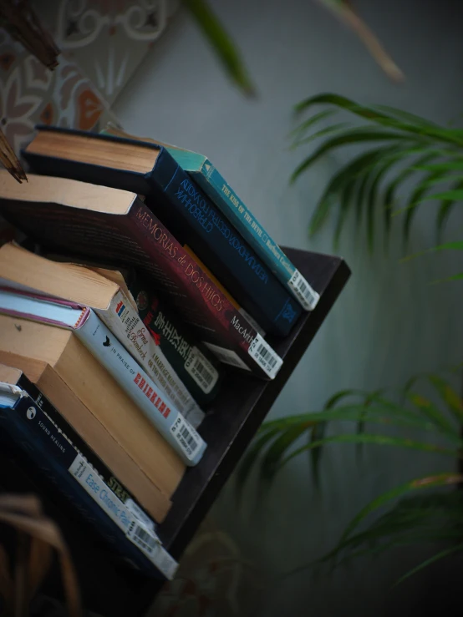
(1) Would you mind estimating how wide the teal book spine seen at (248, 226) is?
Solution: 1.9 centimetres
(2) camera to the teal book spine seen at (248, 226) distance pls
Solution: 81.0 centimetres
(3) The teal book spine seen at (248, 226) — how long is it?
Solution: 19.8 centimetres
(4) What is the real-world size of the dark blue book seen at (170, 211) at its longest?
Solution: 29.2 centimetres
